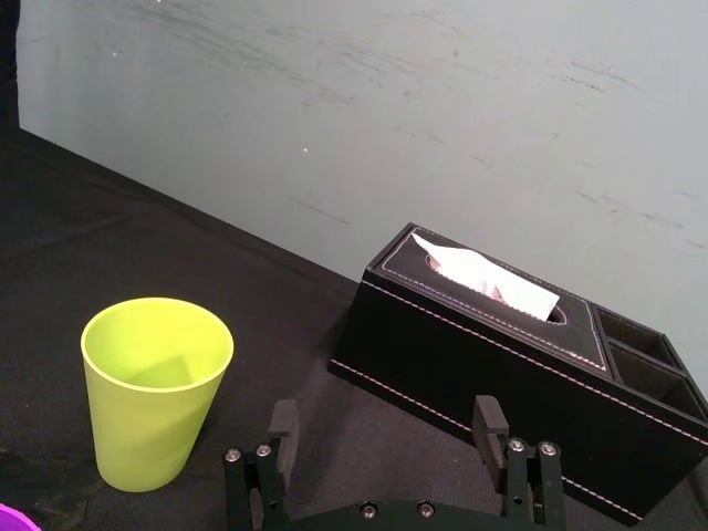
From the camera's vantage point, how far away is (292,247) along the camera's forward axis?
2.595 ft

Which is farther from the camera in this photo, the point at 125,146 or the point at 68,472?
the point at 125,146

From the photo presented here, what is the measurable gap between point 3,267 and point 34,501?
0.674 feet

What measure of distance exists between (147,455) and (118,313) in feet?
0.22

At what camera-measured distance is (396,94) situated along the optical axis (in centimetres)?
64.0

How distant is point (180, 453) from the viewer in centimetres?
21.3

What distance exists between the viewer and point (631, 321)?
367 millimetres

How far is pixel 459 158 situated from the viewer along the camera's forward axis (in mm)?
642

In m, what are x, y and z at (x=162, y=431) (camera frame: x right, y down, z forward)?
(-0.086, 0.070, 0.189)

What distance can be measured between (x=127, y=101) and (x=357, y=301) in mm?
726

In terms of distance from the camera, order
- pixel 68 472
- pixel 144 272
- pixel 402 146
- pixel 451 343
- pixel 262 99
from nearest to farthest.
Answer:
1. pixel 68 472
2. pixel 451 343
3. pixel 144 272
4. pixel 402 146
5. pixel 262 99

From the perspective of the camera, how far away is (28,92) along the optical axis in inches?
33.62

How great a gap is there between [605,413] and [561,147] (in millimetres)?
430

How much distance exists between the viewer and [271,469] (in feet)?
0.47

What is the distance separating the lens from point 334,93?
66.9 cm

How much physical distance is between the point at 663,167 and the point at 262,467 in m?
0.63

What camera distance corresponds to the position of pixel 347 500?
0.818 ft

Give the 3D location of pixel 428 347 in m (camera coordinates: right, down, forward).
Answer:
(0.048, 0.052, 0.300)

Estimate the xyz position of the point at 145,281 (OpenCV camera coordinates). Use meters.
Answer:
(-0.178, 0.008, 0.362)

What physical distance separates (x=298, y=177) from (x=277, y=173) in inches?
1.57

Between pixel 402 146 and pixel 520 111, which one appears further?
pixel 402 146

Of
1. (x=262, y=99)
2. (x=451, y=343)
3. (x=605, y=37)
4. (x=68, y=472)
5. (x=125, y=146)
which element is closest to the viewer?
(x=68, y=472)

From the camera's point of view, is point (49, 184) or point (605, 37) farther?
point (605, 37)
